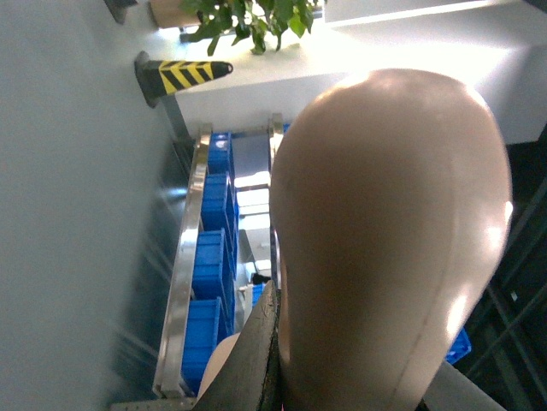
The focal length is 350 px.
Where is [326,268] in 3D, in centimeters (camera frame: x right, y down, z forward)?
(0.8, 1.0, 6.4)

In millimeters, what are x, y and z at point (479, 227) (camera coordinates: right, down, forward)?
(35, 3, 60)

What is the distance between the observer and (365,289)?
63 mm

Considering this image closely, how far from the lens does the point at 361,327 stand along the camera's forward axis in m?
0.066

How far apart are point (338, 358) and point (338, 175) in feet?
0.124

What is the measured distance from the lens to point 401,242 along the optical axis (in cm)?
5.9

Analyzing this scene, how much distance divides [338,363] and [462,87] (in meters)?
0.059

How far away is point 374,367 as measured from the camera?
0.069 meters

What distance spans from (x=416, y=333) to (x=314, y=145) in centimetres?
4.0

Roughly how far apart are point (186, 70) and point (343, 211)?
2.500m

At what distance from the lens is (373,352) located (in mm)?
67

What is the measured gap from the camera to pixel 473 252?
0.061m

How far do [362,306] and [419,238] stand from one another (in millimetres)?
17

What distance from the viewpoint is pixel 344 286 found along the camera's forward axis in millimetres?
64

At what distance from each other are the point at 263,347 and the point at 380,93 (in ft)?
0.186

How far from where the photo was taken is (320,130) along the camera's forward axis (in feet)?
0.203

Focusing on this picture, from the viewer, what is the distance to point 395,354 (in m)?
0.066

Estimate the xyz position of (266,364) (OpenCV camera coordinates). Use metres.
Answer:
(-0.003, 0.032, 0.072)
